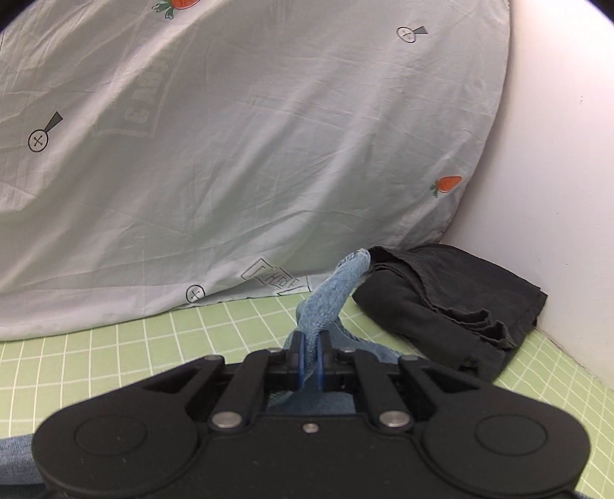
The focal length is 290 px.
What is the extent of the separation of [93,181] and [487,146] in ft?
2.106

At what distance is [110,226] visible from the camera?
26.9 centimetres

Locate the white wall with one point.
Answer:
[557, 154]

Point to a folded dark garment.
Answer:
(441, 303)

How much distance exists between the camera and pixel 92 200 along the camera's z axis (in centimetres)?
24.4

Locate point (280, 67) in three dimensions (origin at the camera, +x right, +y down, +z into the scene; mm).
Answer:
(-37, -228, 265)

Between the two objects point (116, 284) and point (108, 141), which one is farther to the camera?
point (116, 284)

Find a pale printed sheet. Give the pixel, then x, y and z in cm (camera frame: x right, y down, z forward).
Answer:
[250,154], at (-7.2, -13.1, 30.2)

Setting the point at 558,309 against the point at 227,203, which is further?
the point at 558,309

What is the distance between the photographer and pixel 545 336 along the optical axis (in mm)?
398

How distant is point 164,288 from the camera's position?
1.087 feet

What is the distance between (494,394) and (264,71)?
341 mm

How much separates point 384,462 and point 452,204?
545 mm

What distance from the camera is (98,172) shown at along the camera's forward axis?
0.234 metres

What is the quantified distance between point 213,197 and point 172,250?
84 millimetres

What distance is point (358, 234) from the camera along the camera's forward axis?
42.6cm

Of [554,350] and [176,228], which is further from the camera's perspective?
[554,350]

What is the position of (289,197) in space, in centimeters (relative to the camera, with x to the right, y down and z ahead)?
(-3.0, -8.8, 34.1)

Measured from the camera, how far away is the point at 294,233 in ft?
1.194

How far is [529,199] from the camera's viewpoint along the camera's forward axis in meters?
0.404

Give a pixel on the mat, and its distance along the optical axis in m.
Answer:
(154,346), 0.278 m
